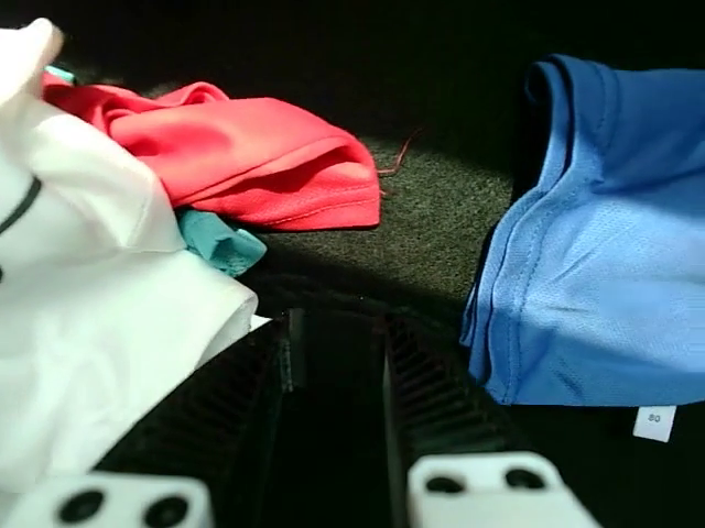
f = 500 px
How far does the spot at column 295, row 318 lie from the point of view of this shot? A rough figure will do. approximately 13 centimetres
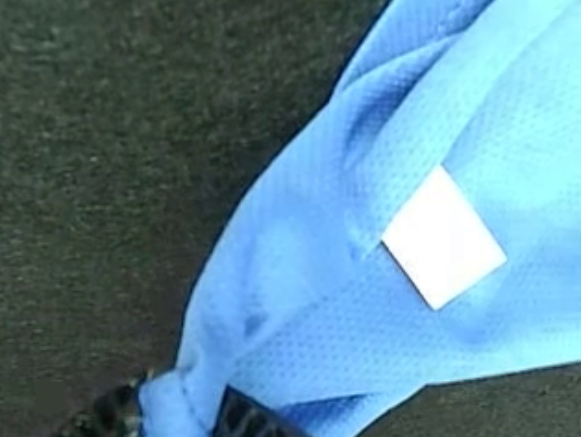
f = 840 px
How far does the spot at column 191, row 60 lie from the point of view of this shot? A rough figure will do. approximately 15 centimetres
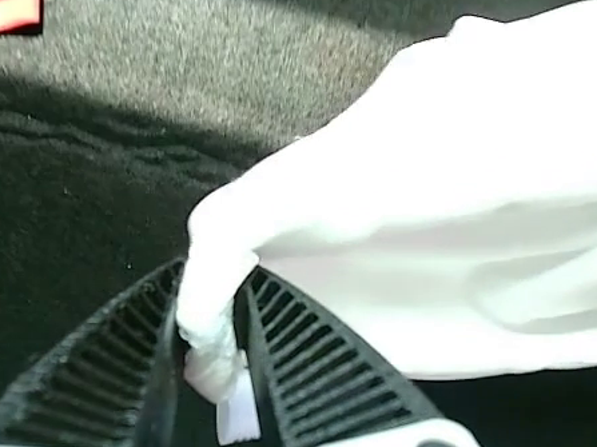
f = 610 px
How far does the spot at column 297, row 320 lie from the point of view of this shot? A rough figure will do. approximately 11 centimetres
